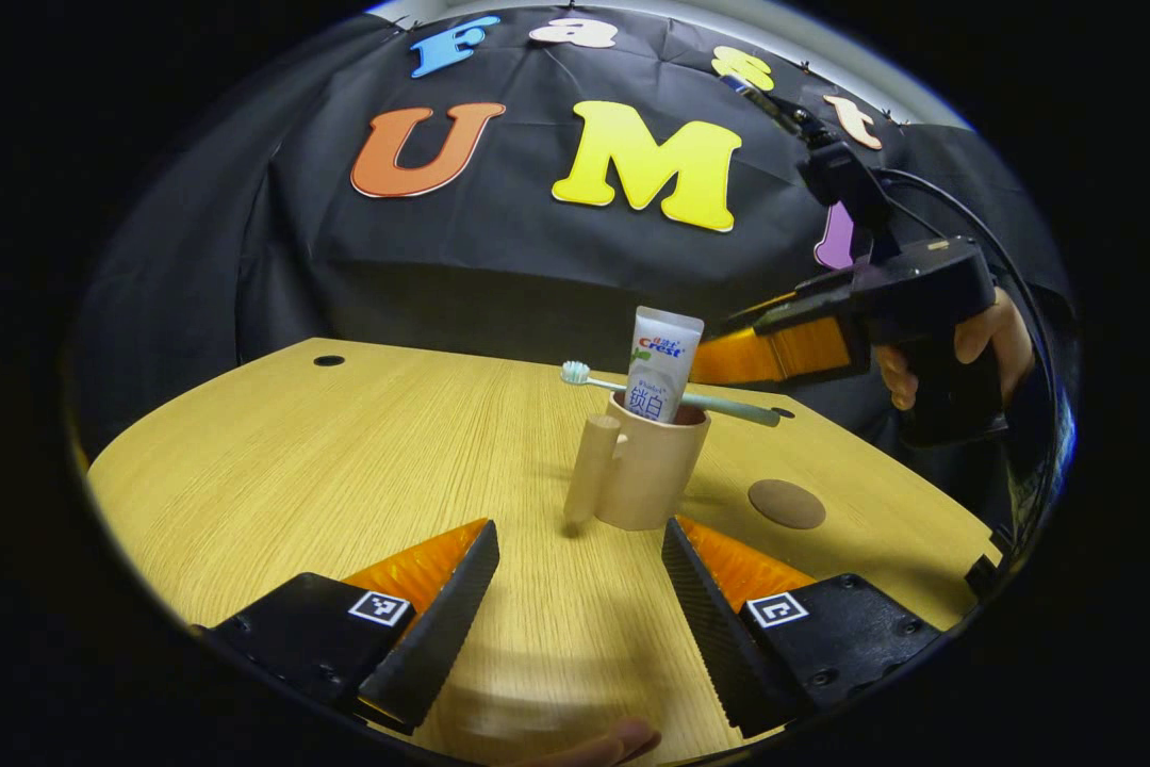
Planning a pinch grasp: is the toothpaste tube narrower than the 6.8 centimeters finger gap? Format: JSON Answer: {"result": true}
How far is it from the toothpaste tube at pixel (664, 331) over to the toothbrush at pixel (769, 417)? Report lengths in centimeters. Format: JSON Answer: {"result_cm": 9}
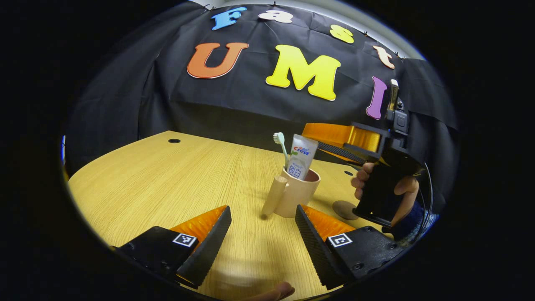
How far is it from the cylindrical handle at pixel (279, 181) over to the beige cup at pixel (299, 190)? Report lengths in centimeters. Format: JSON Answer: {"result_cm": 4}
